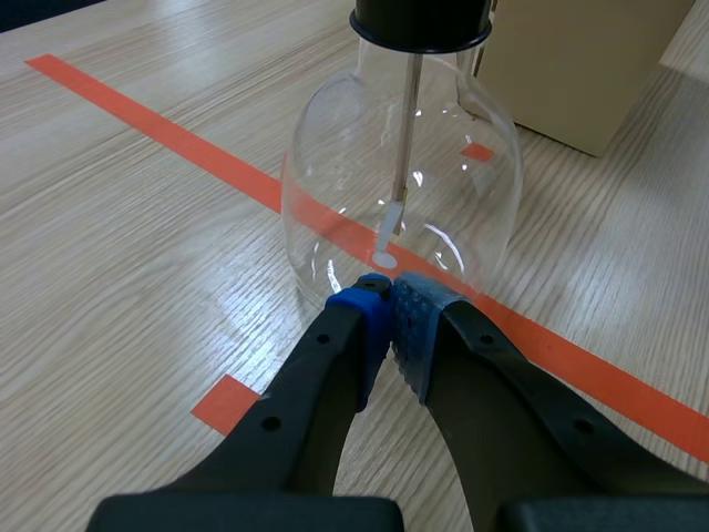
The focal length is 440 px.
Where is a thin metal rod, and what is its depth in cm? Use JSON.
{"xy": [414, 60], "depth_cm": 11.7}
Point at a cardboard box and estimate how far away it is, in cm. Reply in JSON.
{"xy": [567, 63], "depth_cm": 25.6}
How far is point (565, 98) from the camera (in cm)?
26.9
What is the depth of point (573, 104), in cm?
26.9
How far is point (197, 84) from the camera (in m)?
0.32
